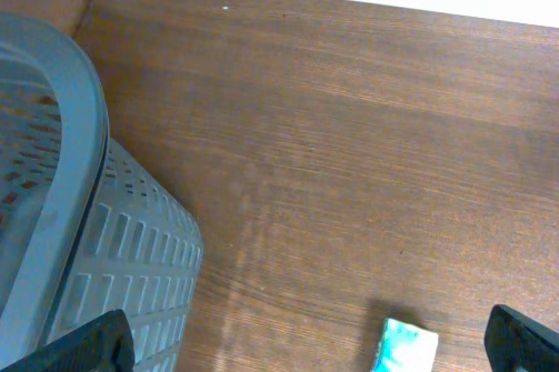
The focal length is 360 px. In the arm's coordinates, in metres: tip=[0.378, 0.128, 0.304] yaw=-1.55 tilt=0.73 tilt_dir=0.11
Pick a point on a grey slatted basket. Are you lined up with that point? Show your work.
Grey slatted basket: pixel (79, 245)
Going straight down, the gripper lands at: (334, 308)
Offset right in the image: about -0.102 m
Offset up in the image: about 0.029 m
Image right, in the arm's axes = (cos(yaw), sin(yaw)) = (cos(-1.55), sin(-1.55)) = (0.021, -1.000)
Image up, in the arm's axes = (-sin(yaw), cos(yaw)) = (1.000, 0.021)
Move = offset right * image right + offset up * image up = -0.102 * (0.021, -1.000) + 0.029 * (1.000, 0.021) = (0.027, 0.103) m
Goal = tip + move = (0.378, 0.128) + (0.027, 0.103) = (0.405, 0.231) m
Distance to move = sqrt(0.027^2 + 0.103^2) = 0.106 m
Lined up (within 0.02 m)? 0.106 >= 0.02, so no
